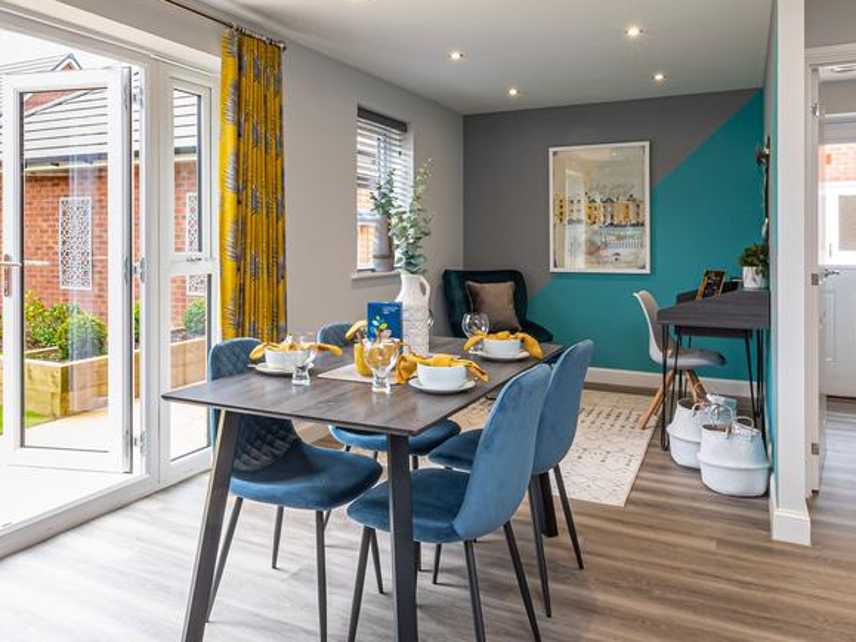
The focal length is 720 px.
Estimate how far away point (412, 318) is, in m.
2.725
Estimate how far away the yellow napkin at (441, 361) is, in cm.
232.8
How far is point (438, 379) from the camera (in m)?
2.217
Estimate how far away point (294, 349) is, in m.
2.499
